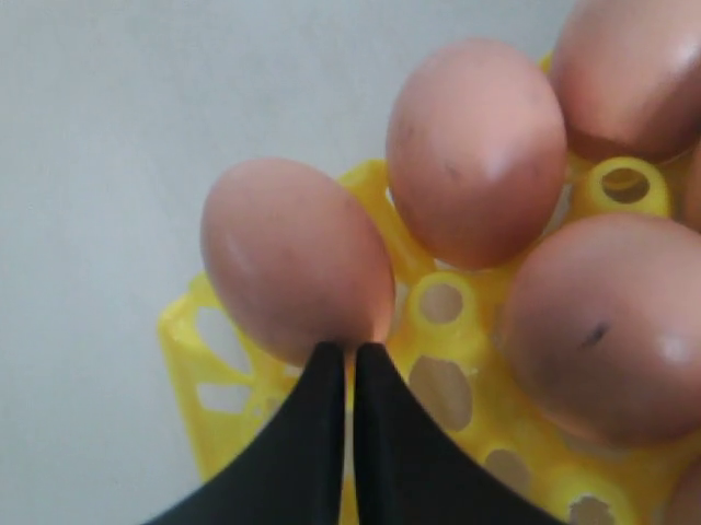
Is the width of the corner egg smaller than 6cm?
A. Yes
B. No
A.
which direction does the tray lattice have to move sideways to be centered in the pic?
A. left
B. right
B.
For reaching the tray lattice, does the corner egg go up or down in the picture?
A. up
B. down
B.
